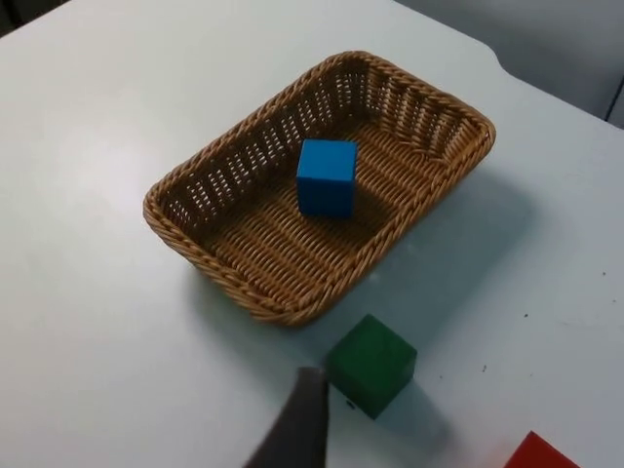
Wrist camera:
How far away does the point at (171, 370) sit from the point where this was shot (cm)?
50.1
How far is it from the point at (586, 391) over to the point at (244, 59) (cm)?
53.1
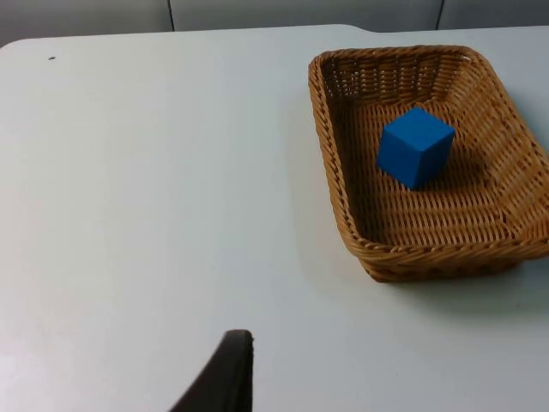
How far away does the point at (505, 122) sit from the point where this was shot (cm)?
53.2
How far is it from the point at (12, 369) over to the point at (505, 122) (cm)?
50.4
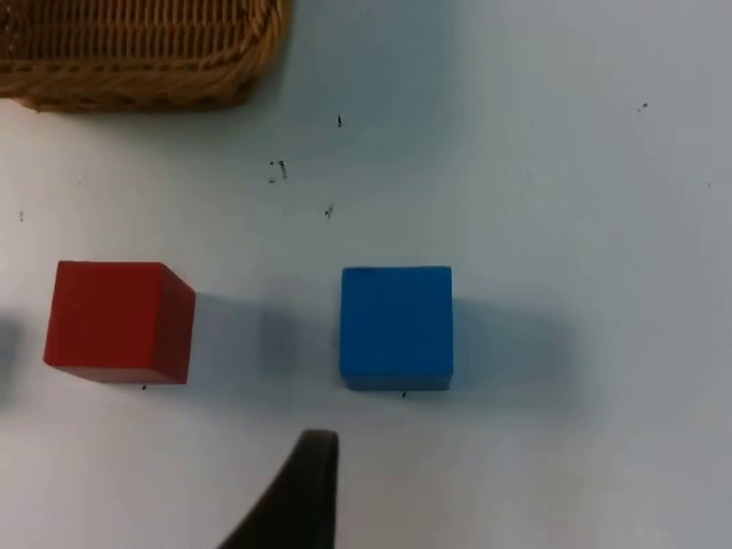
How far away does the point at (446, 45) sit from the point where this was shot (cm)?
40.7
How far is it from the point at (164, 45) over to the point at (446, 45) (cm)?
16.7
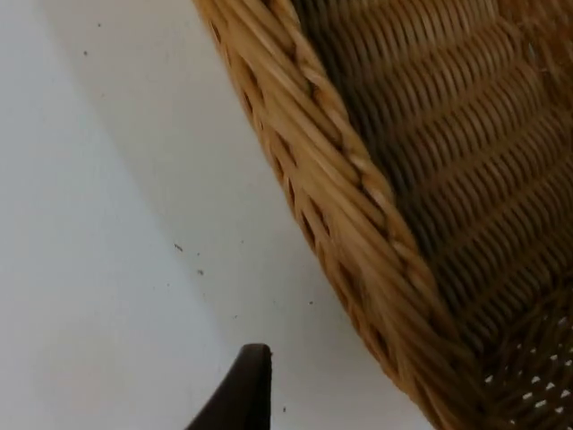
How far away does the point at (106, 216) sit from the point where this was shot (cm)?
18.6
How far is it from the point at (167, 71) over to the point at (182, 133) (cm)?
2.5
